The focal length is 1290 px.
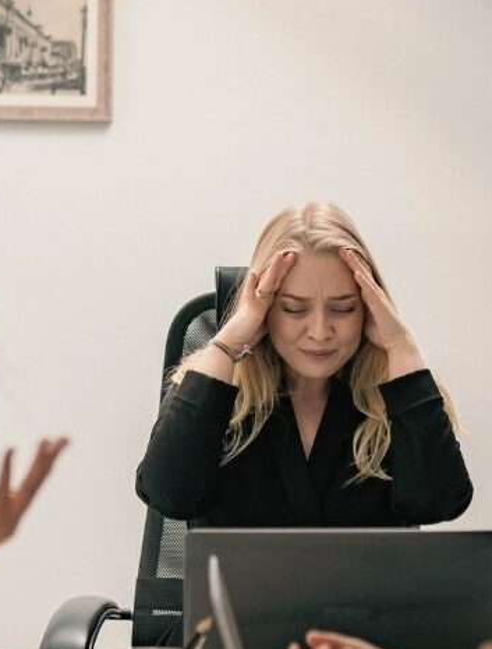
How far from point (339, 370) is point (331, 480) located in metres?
0.20

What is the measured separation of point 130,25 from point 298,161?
511 mm

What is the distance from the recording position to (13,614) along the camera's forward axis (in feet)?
9.94

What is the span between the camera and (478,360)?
301cm

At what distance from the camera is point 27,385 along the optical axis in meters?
3.06

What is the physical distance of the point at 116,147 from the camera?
306 centimetres

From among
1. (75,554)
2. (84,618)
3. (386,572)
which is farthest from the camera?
(75,554)

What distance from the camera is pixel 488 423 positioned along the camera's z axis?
3.00 metres

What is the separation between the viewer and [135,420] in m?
3.04

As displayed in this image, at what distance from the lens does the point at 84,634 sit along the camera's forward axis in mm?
1953

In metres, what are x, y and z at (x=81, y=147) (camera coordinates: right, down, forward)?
(-0.39, -0.42, 3.06)

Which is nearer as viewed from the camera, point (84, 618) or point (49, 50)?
point (84, 618)

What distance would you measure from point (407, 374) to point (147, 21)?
4.42 feet

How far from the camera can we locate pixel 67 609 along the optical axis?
2.07 m

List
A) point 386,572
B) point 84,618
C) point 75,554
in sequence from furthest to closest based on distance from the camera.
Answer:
1. point 75,554
2. point 84,618
3. point 386,572

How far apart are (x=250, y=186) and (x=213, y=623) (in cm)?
172

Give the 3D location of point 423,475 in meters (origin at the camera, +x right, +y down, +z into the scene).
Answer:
(0.29, 0.24, 2.08)

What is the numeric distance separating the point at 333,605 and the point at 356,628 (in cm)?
4

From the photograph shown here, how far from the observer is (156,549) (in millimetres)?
2243

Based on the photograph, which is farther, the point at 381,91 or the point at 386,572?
the point at 381,91

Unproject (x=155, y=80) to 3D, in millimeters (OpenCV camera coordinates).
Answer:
(-214, -577, 3063)

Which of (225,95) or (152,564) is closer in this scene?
(152,564)

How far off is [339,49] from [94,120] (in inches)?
23.8
